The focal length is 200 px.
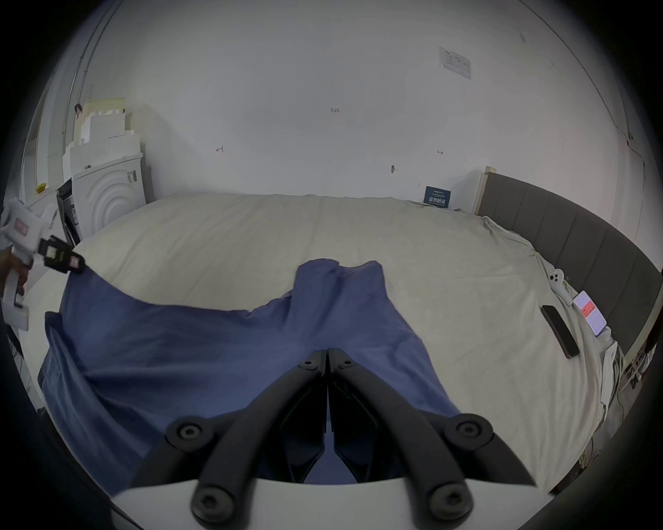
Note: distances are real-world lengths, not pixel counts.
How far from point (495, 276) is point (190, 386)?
63.0cm

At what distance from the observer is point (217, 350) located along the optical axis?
200 millimetres

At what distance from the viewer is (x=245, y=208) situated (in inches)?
26.62

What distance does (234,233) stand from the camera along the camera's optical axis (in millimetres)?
475

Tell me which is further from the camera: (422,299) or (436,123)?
(436,123)

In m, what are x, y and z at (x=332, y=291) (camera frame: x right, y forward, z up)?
(0.001, 0.301, -0.039)

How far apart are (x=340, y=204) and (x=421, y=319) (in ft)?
2.055

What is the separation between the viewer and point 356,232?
0.534 m

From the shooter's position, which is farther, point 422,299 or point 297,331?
point 422,299

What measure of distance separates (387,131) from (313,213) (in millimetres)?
657

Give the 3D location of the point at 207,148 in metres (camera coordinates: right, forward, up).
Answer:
(-0.727, 0.861, 0.682)

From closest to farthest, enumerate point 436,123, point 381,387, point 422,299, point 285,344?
point 381,387 < point 285,344 < point 422,299 < point 436,123

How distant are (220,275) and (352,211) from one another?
52.8cm

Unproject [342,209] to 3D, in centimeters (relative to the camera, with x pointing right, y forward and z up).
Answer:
(3.8, 72.1, 21.0)

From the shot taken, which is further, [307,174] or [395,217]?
[307,174]

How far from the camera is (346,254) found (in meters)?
0.422

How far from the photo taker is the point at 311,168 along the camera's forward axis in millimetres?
956

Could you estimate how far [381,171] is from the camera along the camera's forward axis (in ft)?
3.158

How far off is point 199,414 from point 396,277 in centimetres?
37.3

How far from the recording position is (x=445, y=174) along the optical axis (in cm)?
94.9

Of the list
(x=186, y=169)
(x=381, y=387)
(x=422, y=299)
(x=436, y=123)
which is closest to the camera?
(x=381, y=387)

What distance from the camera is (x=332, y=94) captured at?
0.747 meters

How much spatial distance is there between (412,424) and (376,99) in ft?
3.827
